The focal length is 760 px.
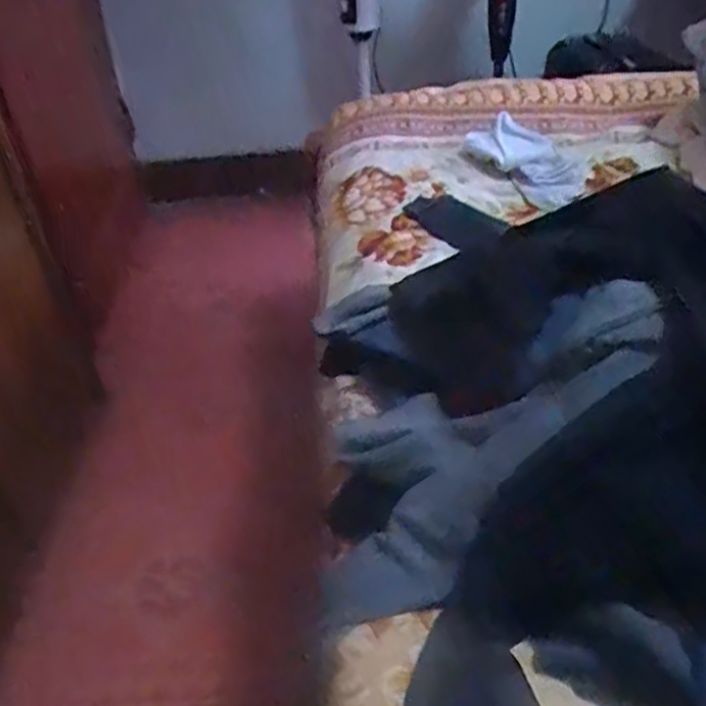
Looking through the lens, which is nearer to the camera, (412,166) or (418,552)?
(418,552)

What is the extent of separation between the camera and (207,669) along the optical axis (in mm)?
1116

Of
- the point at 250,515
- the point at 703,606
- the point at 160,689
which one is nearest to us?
the point at 703,606

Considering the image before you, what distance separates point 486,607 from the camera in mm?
575

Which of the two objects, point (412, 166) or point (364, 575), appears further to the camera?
point (412, 166)

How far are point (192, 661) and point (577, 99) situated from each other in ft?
3.490

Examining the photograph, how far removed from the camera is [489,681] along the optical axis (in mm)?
549

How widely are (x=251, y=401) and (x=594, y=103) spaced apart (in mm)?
750

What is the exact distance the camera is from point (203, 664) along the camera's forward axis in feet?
3.676

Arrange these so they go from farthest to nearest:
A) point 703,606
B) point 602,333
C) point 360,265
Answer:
point 360,265 > point 602,333 > point 703,606

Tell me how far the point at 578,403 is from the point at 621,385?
0.112 feet

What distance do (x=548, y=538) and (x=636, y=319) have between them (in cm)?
17.2

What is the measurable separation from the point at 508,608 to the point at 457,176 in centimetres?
69.2

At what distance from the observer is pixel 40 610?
1210 millimetres

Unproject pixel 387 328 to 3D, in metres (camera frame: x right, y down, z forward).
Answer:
(0.037, -0.026, 0.828)

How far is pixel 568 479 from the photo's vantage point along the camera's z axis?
55.7 centimetres

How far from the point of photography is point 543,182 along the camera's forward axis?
3.526 feet

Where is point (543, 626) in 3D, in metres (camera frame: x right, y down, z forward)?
(0.138, 0.197, 0.554)

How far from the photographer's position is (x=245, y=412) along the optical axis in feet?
4.336

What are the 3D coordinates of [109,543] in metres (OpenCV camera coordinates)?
(-0.416, 0.326, 1.306)

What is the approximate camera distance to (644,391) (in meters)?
0.541

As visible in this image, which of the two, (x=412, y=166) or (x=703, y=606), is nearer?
(x=703, y=606)

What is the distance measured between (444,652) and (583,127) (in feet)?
2.946
